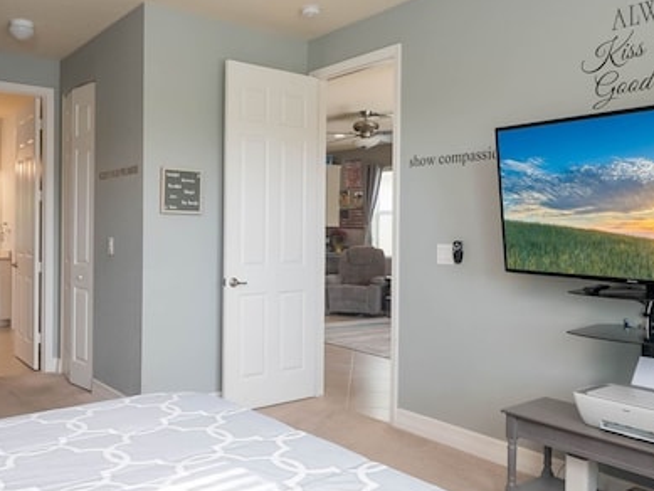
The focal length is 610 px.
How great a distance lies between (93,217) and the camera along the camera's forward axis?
4.57m

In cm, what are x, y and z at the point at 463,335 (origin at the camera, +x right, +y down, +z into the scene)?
(77, 51, 364)

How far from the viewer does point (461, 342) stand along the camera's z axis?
3.65 meters

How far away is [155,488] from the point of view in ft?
4.88

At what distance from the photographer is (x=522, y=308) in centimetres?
336

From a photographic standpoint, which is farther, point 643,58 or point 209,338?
point 209,338

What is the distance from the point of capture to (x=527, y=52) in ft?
10.8

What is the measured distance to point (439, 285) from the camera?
12.3 feet

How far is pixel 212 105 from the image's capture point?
416cm

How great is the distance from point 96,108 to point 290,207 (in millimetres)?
1651

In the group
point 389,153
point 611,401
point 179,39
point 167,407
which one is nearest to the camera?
point 167,407

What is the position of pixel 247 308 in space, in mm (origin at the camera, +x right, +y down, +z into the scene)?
(-552, 433, 4220)

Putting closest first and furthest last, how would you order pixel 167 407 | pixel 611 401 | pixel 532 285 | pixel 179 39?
pixel 167 407 < pixel 611 401 < pixel 532 285 < pixel 179 39

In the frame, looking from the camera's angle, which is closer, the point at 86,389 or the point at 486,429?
the point at 486,429

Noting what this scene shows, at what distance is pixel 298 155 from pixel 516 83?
1.69m

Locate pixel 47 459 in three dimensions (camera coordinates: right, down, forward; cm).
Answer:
(-76, 58, 164)

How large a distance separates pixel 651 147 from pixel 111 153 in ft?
10.9

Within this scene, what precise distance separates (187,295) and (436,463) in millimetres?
1850

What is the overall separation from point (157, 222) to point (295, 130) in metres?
1.24

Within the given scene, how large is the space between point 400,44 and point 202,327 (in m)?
2.28

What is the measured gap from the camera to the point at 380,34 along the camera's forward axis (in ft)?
13.3

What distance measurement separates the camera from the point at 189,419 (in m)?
2.03

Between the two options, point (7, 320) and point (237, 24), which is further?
point (7, 320)
